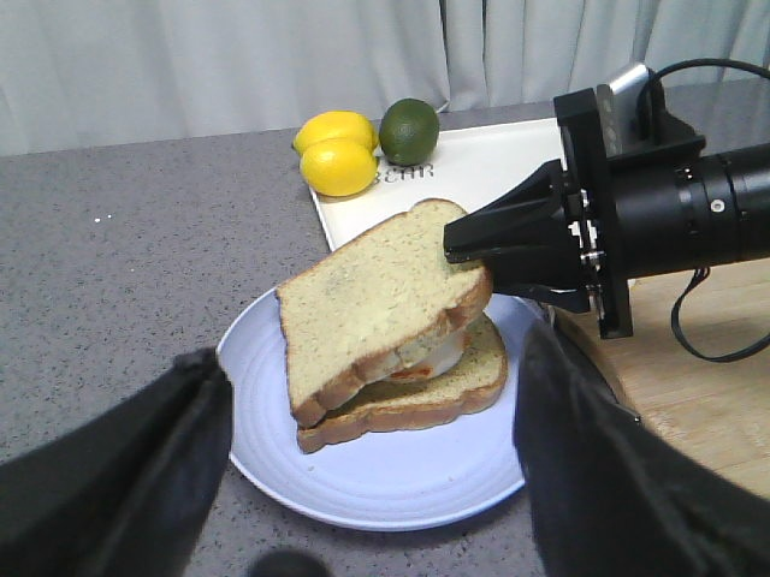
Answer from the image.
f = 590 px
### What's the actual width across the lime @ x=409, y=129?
6 centimeters

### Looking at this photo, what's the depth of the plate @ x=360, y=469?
34 centimeters

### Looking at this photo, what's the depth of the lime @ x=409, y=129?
62 centimeters

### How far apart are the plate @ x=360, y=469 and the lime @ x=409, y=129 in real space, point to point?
39 centimeters

